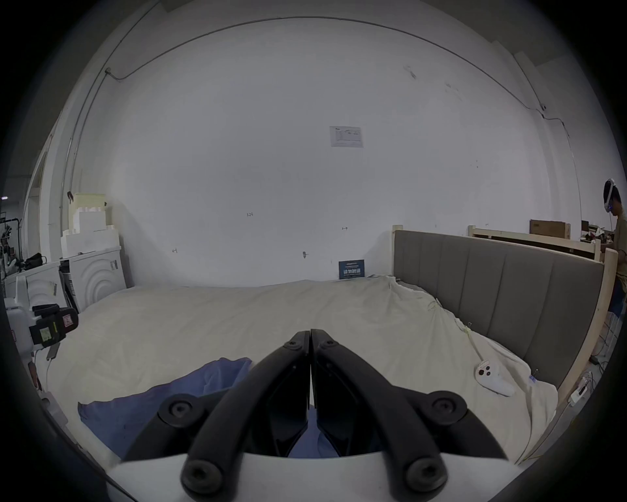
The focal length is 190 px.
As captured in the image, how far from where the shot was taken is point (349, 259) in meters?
1.213

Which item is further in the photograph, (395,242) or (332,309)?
(395,242)

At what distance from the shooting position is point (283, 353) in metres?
0.078

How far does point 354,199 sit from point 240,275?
911 millimetres

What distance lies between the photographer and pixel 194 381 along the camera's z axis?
33.0 cm

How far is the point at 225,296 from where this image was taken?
934mm

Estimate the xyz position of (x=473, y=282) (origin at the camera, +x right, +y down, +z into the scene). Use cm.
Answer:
(51.8, 10.1, 45.4)

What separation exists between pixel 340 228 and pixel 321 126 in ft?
2.333

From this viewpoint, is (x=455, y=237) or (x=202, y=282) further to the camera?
(x=202, y=282)

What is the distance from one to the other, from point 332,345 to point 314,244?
1107 mm

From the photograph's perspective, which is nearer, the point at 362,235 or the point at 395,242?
the point at 395,242

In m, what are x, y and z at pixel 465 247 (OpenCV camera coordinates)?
(0.519, -0.015, 0.499)

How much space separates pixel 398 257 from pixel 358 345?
708 millimetres

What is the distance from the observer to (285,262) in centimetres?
119.1

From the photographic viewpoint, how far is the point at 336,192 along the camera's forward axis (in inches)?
45.21

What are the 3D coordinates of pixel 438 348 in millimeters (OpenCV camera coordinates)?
(351, 275, 400)

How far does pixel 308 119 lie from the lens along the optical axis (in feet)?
3.485

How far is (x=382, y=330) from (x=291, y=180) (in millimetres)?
985

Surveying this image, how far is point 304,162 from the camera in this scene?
43.68 inches

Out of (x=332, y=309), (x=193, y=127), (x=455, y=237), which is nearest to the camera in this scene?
(x=455, y=237)

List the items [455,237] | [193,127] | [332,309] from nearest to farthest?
1. [455,237]
2. [332,309]
3. [193,127]

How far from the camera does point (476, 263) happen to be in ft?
1.455

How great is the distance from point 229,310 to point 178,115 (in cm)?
157.6
